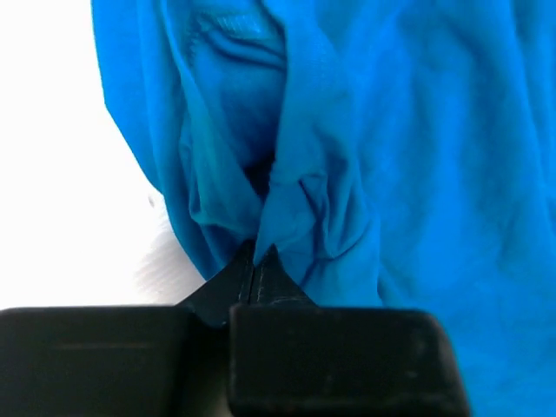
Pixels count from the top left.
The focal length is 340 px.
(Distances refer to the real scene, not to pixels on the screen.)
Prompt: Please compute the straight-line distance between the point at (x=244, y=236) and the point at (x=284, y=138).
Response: Around 0.042m

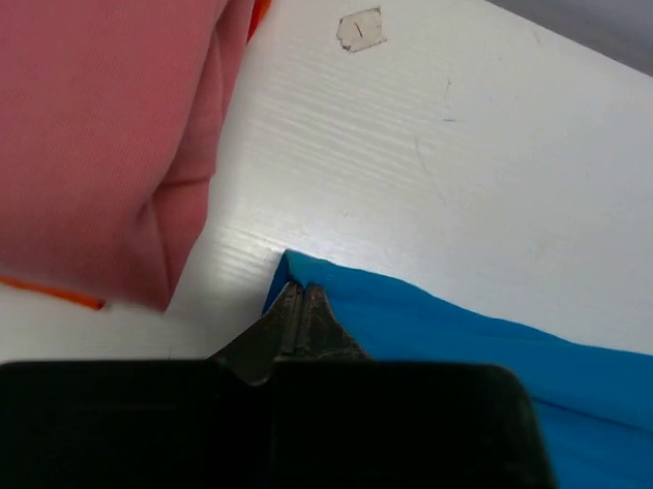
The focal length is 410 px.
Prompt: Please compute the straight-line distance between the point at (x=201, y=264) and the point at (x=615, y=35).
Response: Around 0.284m

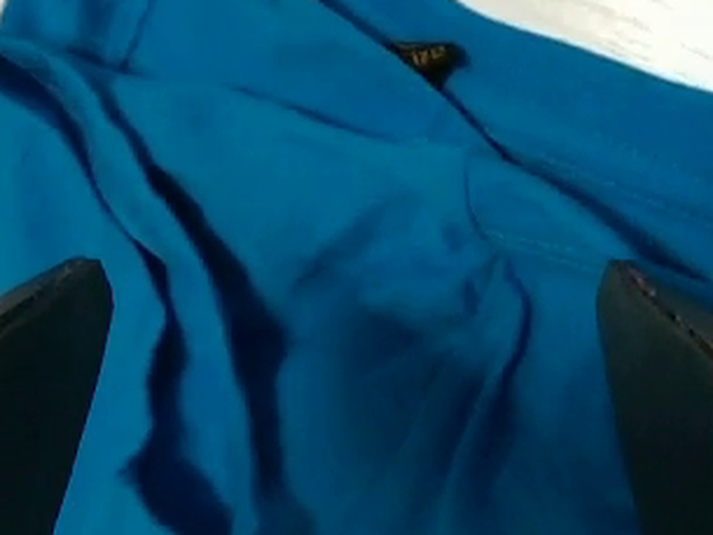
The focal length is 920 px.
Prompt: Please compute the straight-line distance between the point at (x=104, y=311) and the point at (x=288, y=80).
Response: Around 0.073m

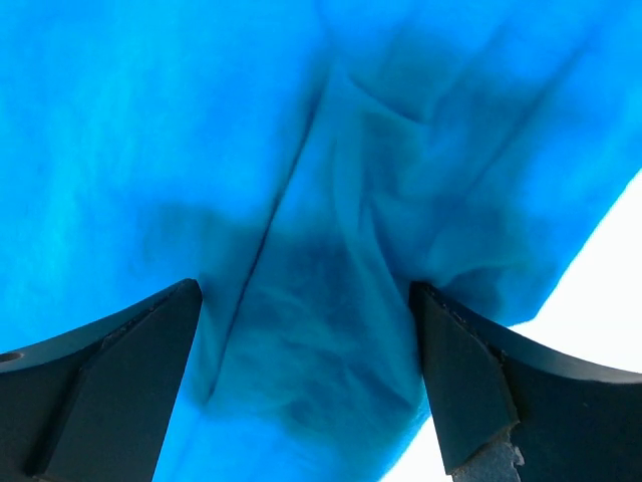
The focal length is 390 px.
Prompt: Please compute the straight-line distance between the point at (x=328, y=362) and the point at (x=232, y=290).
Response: Around 0.045m

